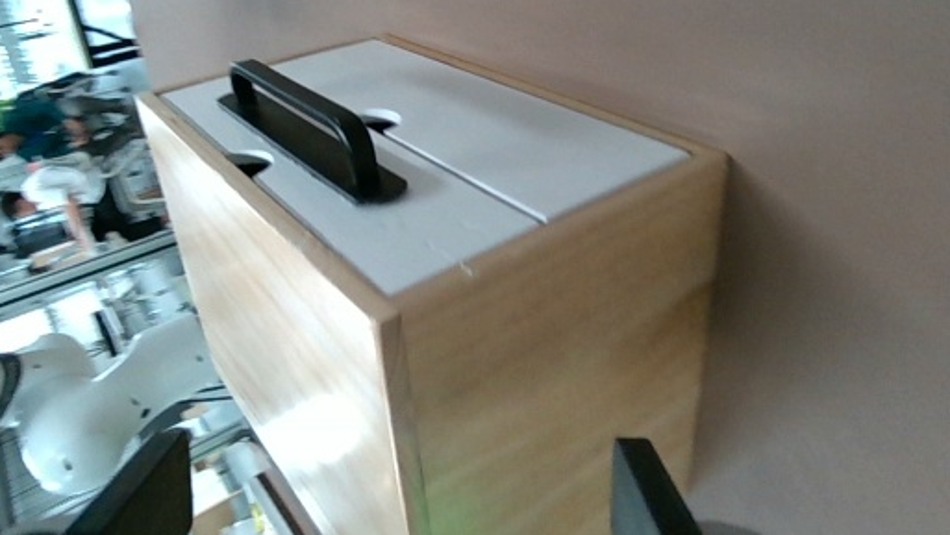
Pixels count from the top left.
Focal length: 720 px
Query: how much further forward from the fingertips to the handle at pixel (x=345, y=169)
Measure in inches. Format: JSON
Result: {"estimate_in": 7.9}
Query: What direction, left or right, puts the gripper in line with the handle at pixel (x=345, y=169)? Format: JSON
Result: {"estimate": "left"}
